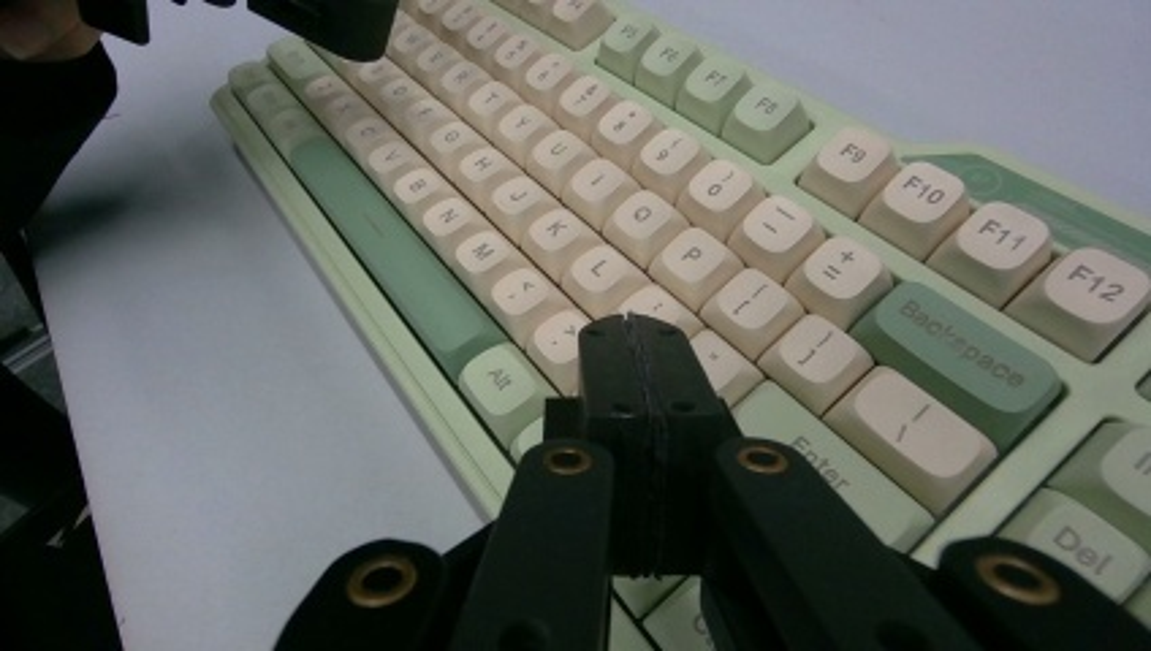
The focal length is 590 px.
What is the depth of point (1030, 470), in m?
0.111
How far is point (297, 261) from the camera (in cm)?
21.6
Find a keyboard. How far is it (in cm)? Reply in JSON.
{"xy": [552, 172], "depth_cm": 17.3}
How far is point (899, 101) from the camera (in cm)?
20.3
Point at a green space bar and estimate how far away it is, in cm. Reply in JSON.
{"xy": [457, 332], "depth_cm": 15.2}
